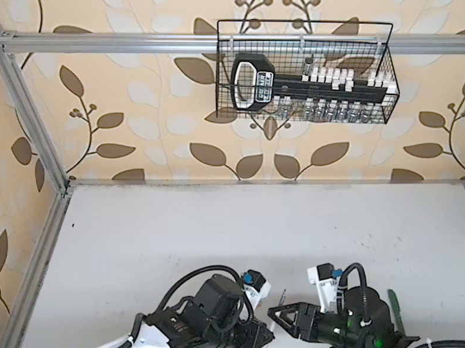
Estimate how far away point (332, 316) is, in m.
0.778
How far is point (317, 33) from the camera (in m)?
0.926
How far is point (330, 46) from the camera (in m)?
0.917
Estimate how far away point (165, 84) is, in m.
1.025
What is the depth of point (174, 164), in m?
1.210
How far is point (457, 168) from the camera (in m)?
1.221
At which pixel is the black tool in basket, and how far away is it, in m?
(255, 86), 0.853 m
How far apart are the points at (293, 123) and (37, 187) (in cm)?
69.9
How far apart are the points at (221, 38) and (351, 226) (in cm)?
55.7
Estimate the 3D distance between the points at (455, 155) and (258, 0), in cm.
68.3
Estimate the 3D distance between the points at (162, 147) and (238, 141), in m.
0.209
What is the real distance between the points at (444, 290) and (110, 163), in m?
0.915
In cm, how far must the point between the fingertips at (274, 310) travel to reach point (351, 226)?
39.1
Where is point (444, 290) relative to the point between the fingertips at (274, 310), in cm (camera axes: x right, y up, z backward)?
39.9, 1.8, -14.3
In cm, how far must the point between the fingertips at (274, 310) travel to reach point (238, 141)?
49.4
